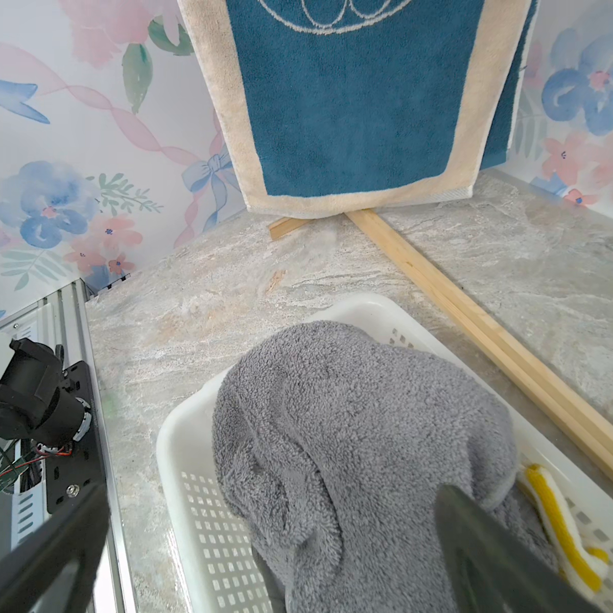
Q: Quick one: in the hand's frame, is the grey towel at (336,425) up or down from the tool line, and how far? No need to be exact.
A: 7 centimeters down
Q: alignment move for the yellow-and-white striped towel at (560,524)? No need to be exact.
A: 17 centimeters right, 12 centimeters down
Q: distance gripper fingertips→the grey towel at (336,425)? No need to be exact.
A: 13 centimeters
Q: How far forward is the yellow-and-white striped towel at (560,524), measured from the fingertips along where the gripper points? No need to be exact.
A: 7 centimeters
